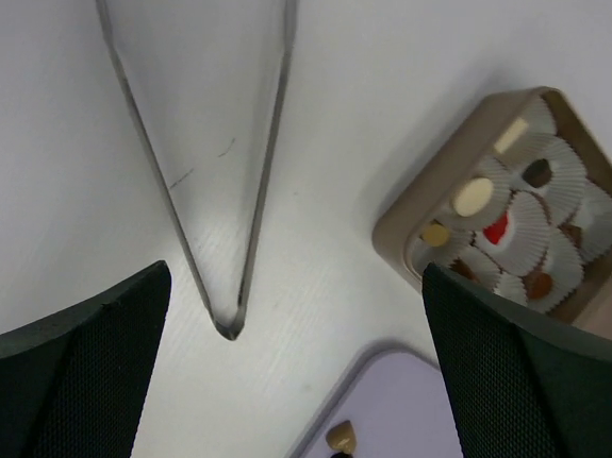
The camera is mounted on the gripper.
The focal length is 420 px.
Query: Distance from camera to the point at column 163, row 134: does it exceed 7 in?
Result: yes
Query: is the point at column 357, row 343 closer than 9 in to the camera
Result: no
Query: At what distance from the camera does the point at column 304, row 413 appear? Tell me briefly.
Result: Maybe 14.8 in.
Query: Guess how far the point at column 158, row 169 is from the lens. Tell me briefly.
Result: Maybe 11.9 in.
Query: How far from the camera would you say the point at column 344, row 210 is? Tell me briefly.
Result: Maybe 13.7 in.
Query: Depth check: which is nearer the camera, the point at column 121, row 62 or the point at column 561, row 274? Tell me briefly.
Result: The point at column 121, row 62 is nearer.
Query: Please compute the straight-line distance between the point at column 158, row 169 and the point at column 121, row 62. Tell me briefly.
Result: It comes to 3.0 in.
